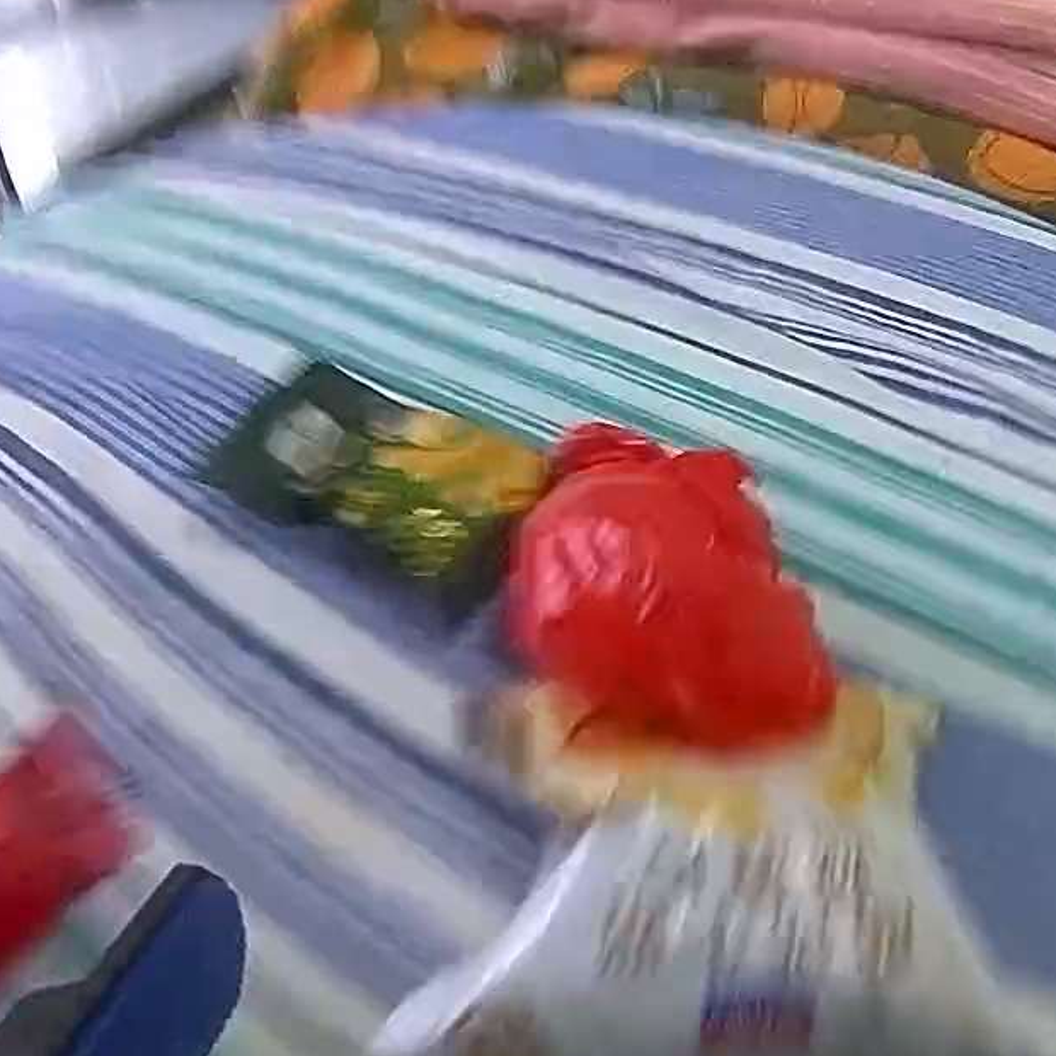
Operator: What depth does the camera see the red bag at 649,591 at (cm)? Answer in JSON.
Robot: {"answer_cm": 15.9}
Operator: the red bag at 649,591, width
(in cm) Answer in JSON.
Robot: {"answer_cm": 5.0}
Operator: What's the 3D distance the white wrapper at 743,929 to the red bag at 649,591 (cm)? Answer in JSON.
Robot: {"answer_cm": 5.3}
